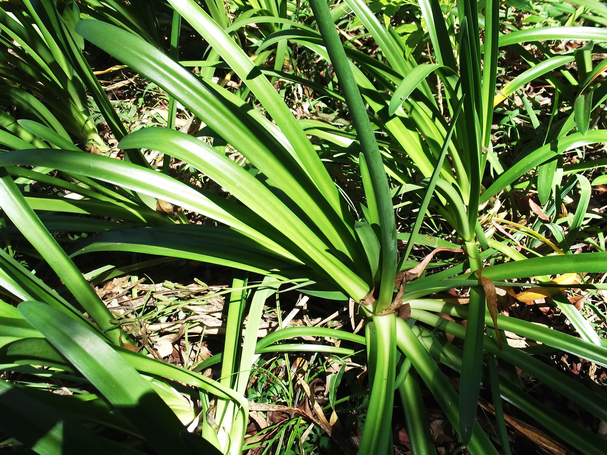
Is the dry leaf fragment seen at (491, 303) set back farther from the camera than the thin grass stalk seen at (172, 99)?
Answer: no
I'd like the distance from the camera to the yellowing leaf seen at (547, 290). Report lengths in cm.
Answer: 57.0 cm
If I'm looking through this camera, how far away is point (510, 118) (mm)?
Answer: 756 mm
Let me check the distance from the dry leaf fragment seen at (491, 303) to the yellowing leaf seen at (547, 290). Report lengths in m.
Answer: 0.128 m
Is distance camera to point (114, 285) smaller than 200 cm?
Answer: yes
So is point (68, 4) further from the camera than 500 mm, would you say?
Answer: yes
